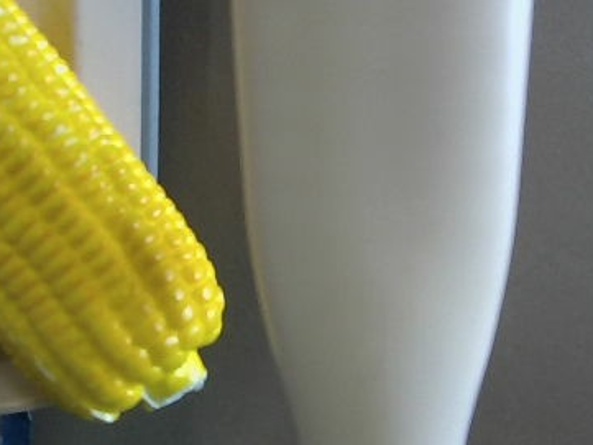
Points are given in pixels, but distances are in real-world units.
Distance, the spot at [477, 61] to the spot at [289, 440]? Roughly is fine. Answer: about 7 in
The spot at [56, 284] is how far from the camera? Roughly is fine. Answer: about 6 in
What is the depth value of the spot at [101, 132]? Roughly is fine. Answer: about 7 in
how far the spot at [590, 306] from the spot at [56, 284]
Roughly is fine. Answer: about 7 in
